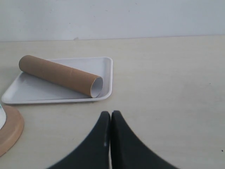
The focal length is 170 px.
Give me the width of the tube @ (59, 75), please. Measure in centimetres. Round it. 5
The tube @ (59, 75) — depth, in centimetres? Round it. 41
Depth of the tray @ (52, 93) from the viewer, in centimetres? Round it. 43
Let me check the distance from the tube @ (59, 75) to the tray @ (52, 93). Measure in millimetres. 53
